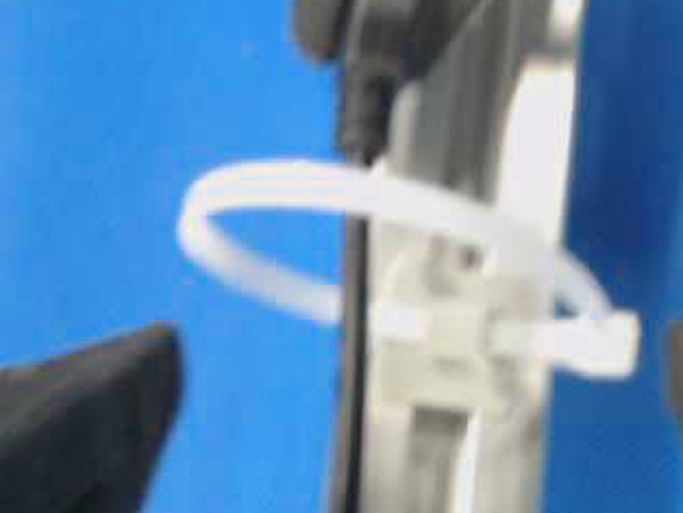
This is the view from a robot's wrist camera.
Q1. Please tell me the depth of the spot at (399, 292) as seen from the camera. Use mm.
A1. 195 mm.

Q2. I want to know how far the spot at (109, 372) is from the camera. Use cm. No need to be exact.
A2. 13 cm.

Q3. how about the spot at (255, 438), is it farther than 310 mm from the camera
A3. No.

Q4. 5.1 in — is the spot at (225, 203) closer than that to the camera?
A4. No.

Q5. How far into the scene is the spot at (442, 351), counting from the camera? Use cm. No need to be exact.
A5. 19 cm.

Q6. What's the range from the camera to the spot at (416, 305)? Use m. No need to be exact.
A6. 0.19 m.

